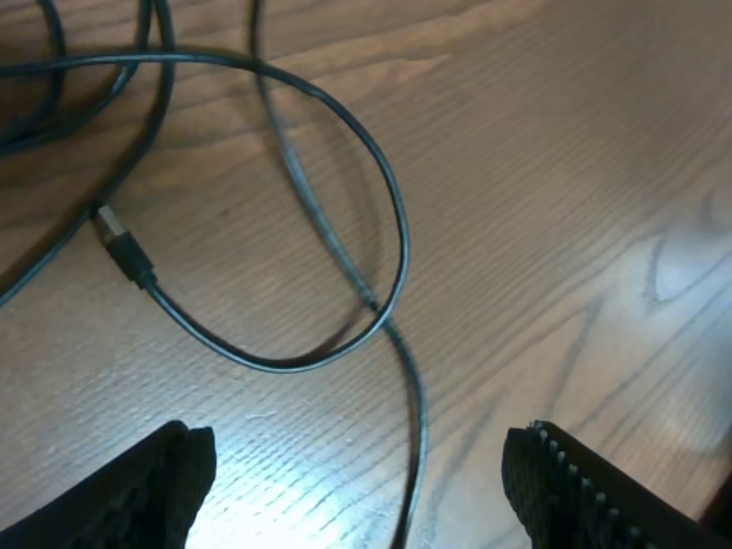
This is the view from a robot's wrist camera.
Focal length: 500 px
**Question:** Which of these two is further from the camera: the spot at (290, 438), the spot at (548, 327)?
[a] the spot at (290, 438)
[b] the spot at (548, 327)
**Answer:** [b]

**Question:** Give me the range from the camera to the spot at (304, 176).
[a] 0.122 m
[b] 0.240 m
**Answer:** [b]

**Question:** Could you work out the distance between the spot at (26, 401) and the spot at (11, 208)?
[a] 0.074 m
[b] 0.046 m
**Answer:** [a]

